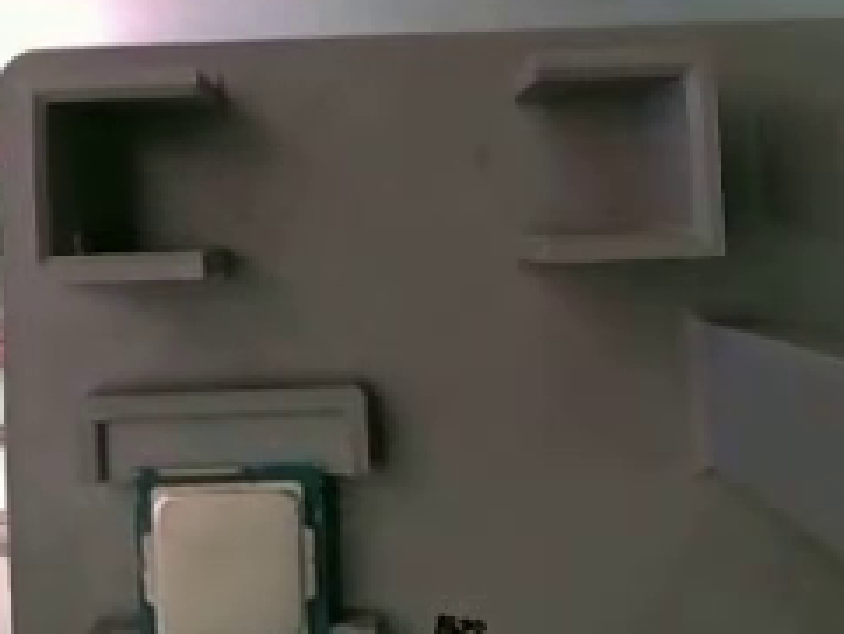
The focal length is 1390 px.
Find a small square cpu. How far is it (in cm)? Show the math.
Position in the image: (232, 544)
Opposite edges: (142, 564), (331, 556)
Size in pixels = √((331 − 142)² + (564 − 556)²) = 189 px
Actual size ≈ 3.7 cm
Depth = focal length × actual size / size in pixels = 1390 × 3.7 / 189 = 27.2 cm
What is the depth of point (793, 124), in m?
0.29
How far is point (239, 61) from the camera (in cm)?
29.1
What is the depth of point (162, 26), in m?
0.30
